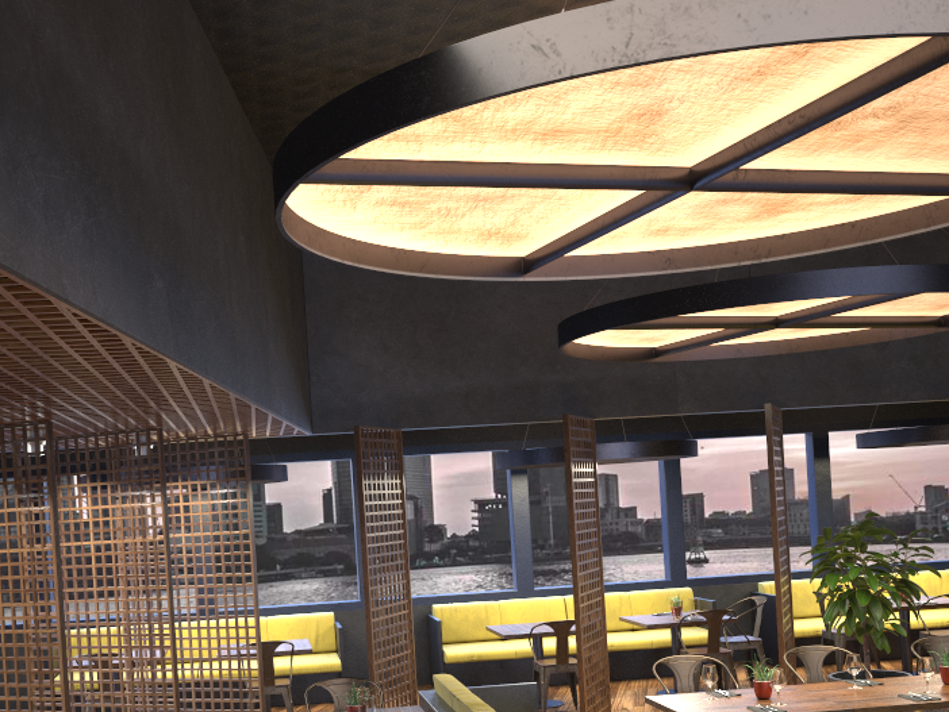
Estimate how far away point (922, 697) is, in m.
6.878
